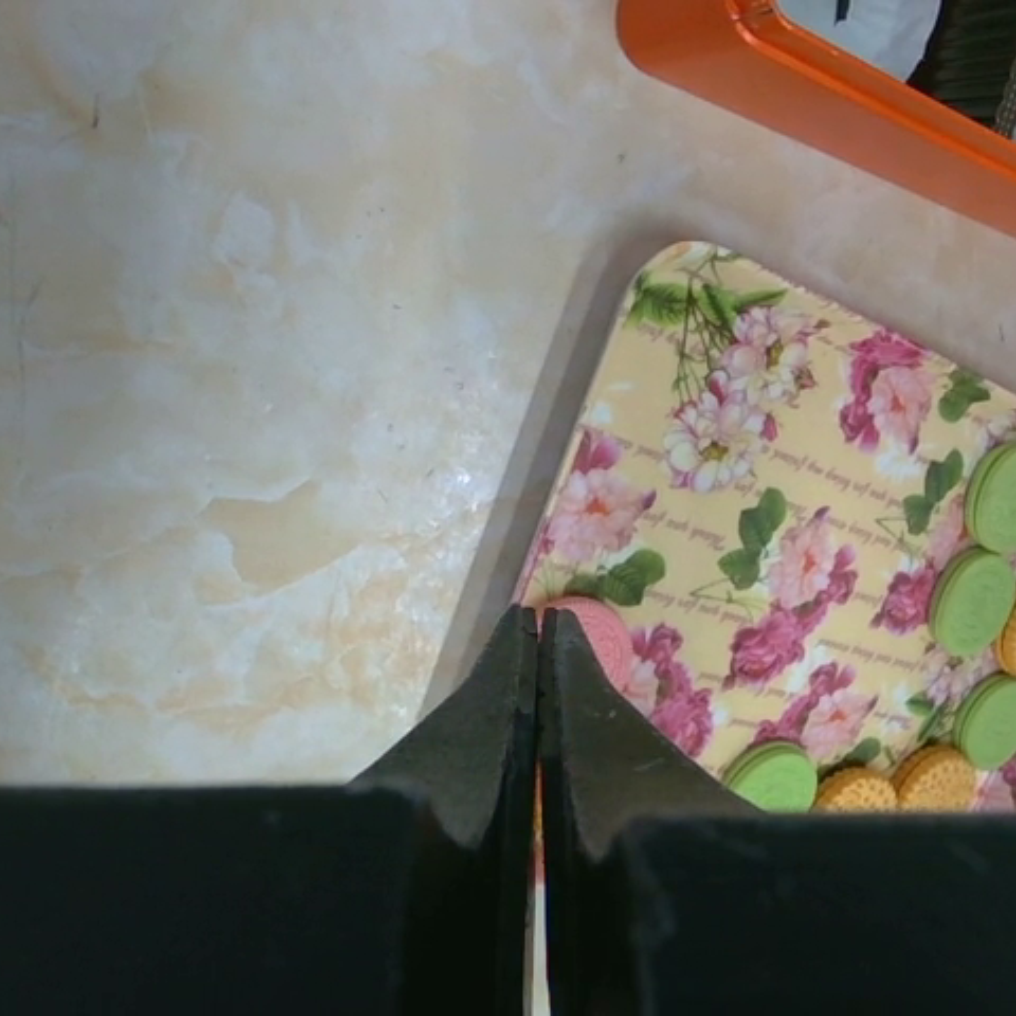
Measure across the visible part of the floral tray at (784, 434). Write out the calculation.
True span ≈ 16.7 cm
Edge pixels: (727, 763), (931, 351)
Span in the image = √((931 - 727)² + (763 - 351)²) = 460 px
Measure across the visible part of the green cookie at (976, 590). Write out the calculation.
True span ≈ 4.5 cm
Edge pixels: (951, 655), (992, 552)
Span in the image = √((992 - 951)² + (655 - 552)²) = 111 px
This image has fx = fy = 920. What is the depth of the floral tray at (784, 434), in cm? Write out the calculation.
Distance = focal length · true span / span in the image = 920 · 16.7 / 460 = 33.4 cm
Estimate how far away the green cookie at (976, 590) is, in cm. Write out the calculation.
Distance = focal length · true span / span in the image = 920 · 4.5 / 111 = 37.3 cm
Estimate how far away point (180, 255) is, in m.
0.221
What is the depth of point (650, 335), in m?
0.281
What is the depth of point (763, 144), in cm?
28.3
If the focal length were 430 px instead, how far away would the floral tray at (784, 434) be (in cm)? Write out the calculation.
Distance = focal length · true span / span in the image = 430 · 16.7 / 460 = 15.6 cm
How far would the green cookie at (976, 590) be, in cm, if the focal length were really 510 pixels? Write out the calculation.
Distance = focal length · true span / span in the image = 510 · 4.5 / 111 = 20.7 cm
